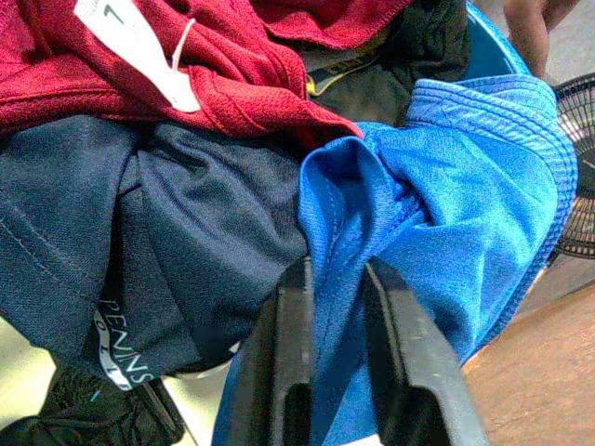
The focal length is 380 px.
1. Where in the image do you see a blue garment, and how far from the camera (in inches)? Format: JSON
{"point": [446, 214], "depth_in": 4.7}
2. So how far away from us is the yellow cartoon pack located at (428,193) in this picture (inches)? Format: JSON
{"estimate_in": null}
